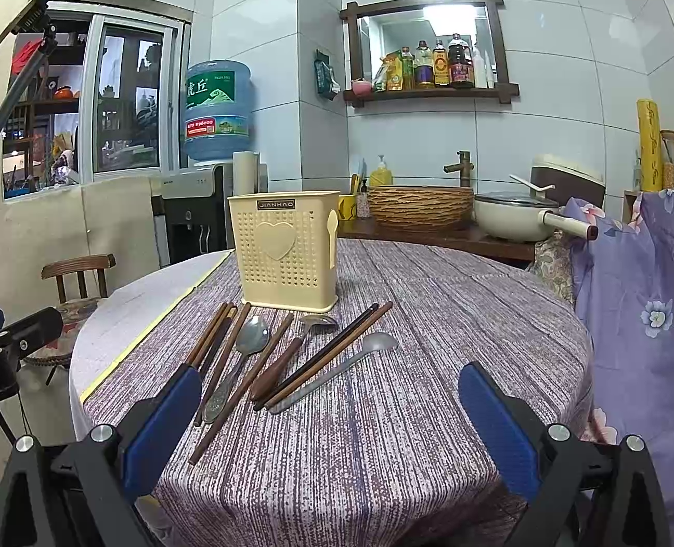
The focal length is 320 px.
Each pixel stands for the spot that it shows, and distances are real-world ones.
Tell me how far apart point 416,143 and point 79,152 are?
134.4cm

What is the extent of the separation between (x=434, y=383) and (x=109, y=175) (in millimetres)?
1225

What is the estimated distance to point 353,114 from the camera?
1.37 m

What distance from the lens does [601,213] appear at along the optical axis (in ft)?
2.21

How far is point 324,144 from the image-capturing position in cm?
124.2

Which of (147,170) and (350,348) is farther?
(147,170)

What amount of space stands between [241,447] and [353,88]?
1.41 metres

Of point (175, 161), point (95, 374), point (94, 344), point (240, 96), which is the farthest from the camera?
point (175, 161)

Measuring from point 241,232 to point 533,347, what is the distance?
390mm

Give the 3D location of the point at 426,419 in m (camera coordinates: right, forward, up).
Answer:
(0.068, 0.217, -0.111)

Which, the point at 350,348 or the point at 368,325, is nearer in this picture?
the point at 350,348

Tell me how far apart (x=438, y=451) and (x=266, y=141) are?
121.0 cm

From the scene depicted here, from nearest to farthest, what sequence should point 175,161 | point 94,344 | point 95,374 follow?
1. point 95,374
2. point 94,344
3. point 175,161

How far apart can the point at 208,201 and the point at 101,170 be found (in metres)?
0.47

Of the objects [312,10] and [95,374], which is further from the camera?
[312,10]

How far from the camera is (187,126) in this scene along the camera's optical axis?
3.253 ft

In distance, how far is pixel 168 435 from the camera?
0.08 meters

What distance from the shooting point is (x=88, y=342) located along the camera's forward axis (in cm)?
31.5

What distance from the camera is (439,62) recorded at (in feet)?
3.46

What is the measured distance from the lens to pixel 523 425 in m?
0.07

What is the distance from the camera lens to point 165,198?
3.531 feet

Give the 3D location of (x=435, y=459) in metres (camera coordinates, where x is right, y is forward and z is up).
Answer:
(0.065, 0.178, -0.122)

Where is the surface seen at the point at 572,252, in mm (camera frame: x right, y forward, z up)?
(638, 694, 56)
